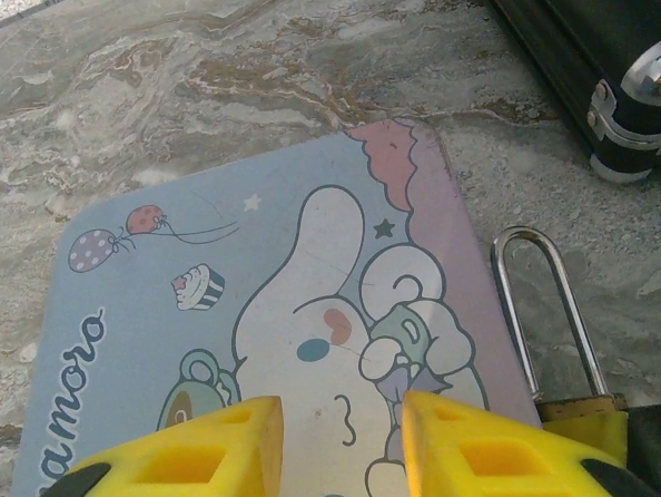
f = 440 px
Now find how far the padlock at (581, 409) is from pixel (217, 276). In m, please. 0.103 metres.
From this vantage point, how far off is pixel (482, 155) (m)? 0.207 metres.
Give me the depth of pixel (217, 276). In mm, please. 127 millimetres.
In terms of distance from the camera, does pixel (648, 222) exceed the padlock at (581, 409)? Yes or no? Yes.
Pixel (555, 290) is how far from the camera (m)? 0.170 metres.
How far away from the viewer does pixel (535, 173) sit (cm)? 19.6 centimetres.
